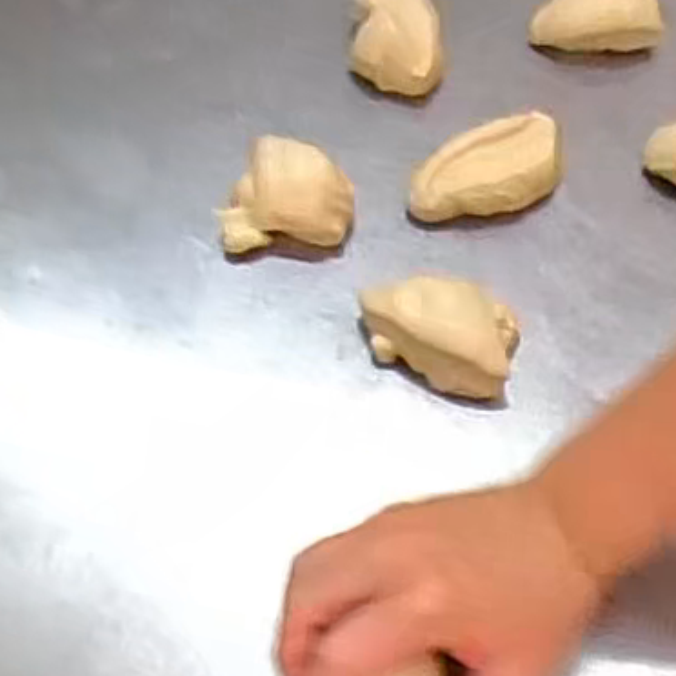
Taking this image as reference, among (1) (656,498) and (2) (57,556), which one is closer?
(1) (656,498)

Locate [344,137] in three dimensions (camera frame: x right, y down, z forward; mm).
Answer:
(4, -114, 646)

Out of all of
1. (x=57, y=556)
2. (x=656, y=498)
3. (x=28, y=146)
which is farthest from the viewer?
(x=28, y=146)

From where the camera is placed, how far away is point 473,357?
53.4 cm

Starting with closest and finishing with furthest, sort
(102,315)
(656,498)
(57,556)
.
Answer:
1. (656,498)
2. (57,556)
3. (102,315)

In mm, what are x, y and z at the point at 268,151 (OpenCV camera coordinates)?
(-36, -96, 584)

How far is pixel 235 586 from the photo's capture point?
50.0 cm

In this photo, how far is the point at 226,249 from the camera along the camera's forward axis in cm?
59.0

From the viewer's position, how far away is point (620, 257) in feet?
1.944

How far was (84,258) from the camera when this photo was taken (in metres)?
0.591

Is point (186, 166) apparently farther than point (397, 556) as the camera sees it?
Yes

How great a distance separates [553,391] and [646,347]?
5.4 cm

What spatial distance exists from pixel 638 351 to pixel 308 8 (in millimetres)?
298

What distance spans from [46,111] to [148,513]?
25.8 cm

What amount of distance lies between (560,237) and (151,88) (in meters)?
0.249

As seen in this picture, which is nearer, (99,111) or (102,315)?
(102,315)

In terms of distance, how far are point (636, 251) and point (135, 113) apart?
11.37 inches

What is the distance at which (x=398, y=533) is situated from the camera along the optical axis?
0.445 m

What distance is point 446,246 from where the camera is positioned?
59.0 centimetres

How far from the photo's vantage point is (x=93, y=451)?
535mm

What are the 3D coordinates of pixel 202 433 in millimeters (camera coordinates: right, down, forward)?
(-64, 45, 536)

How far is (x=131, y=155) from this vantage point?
2.074ft

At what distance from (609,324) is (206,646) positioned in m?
0.250
